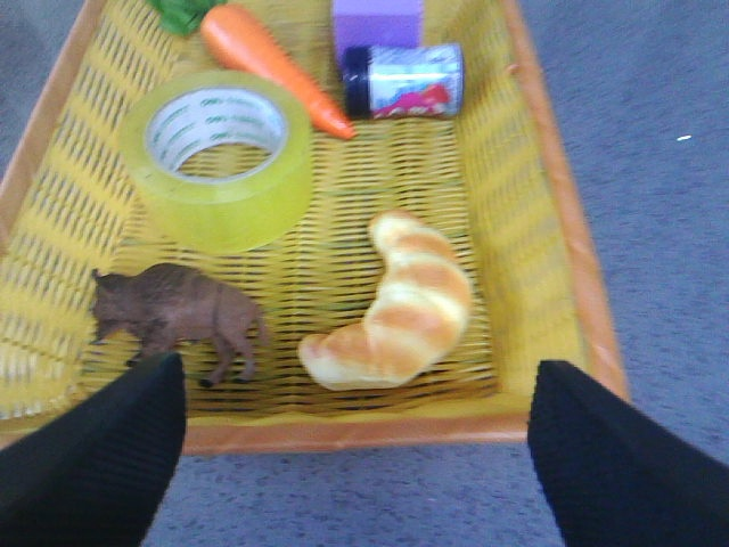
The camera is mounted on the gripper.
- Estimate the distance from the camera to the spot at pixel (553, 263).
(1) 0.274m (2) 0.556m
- 1
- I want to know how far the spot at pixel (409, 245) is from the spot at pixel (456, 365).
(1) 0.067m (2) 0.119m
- 1
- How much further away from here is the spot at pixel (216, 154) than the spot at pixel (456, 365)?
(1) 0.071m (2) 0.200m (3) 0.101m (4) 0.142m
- 3
